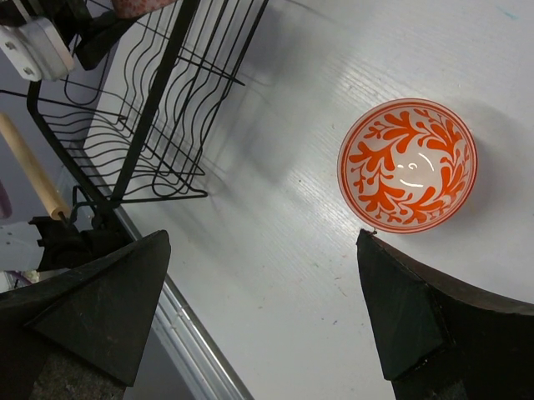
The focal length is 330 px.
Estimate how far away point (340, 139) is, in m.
0.37
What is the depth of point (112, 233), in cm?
60.4
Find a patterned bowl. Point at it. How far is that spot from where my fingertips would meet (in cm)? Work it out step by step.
Where the fingertips would meet: pixel (261, 239), depth ≈ 14.9 cm
Patterned bowl: pixel (406, 162), depth ≈ 31.7 cm
Ahead = object depth - fingertip depth = 31.7 - 14.9 = 16.8 cm
Right of the fingertips ≈ 13.5 cm
Down from the fingertips ≈ -5.4 cm
Straight-line distance = √(ahead² + right² + down²) = √(16.8² + 13.5² + (-5.4)²) = 22.2 cm
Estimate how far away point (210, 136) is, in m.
0.49
